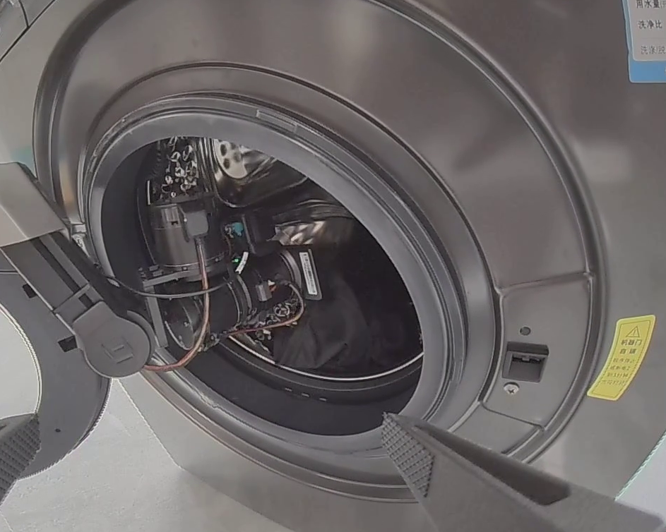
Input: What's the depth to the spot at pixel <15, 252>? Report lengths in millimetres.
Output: 186
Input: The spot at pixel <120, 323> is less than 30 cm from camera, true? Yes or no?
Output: Yes.
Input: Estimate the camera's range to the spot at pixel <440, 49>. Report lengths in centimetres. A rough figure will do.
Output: 12
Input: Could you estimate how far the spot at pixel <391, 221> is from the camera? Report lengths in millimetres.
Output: 176
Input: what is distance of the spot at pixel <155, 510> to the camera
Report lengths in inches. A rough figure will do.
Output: 22
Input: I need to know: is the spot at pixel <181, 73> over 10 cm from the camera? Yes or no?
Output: Yes.
